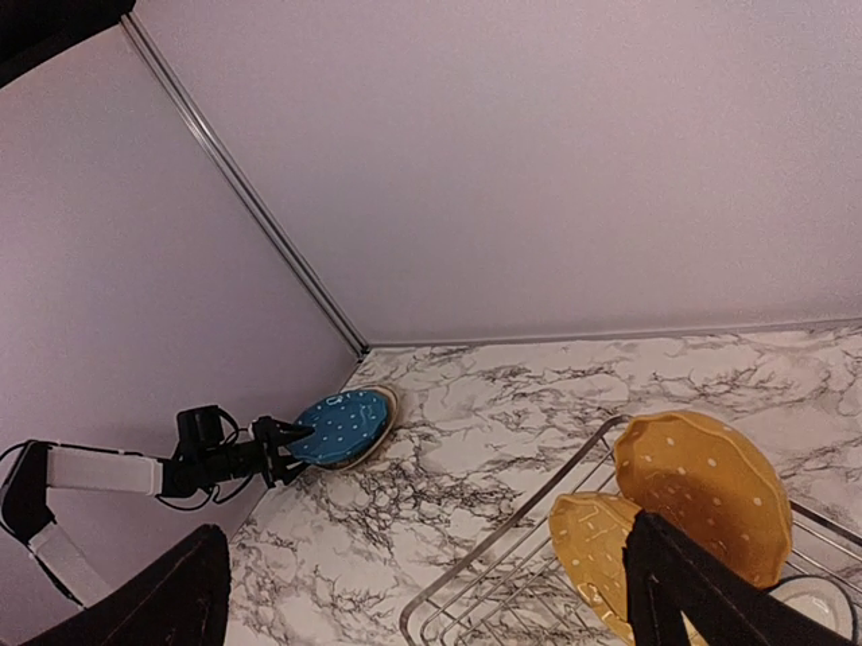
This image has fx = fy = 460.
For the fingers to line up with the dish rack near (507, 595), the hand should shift 9.8 centimeters to the right.
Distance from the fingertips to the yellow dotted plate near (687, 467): 33.2 centimeters.
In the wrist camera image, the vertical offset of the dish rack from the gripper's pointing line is 38.6 centimeters down.
